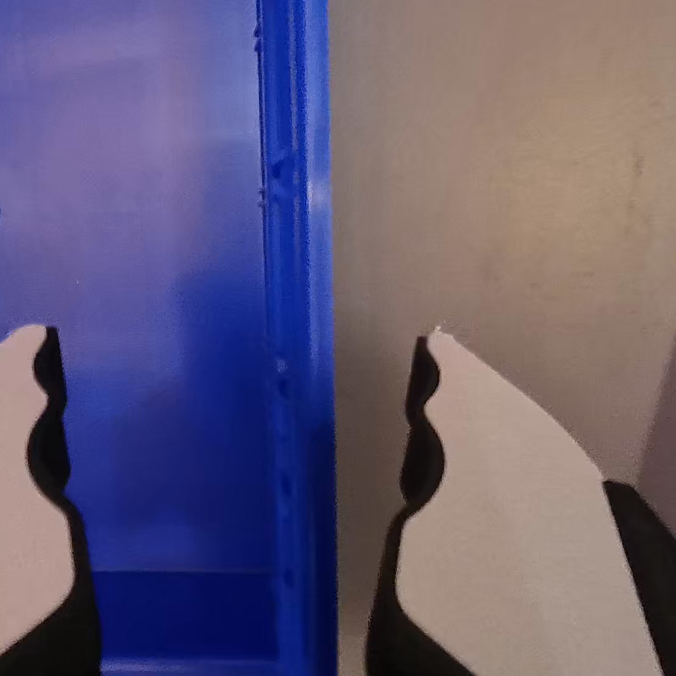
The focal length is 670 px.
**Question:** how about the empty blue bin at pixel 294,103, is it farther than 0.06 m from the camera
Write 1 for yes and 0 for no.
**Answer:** 1

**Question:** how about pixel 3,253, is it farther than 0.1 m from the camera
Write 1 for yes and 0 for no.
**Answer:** 1

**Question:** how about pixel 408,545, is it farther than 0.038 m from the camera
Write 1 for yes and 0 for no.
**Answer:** 1

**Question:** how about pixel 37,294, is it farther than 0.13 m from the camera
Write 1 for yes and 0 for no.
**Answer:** 1

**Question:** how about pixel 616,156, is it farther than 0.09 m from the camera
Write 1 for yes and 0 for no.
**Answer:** 1

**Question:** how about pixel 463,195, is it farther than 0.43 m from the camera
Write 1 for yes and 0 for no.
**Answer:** 0

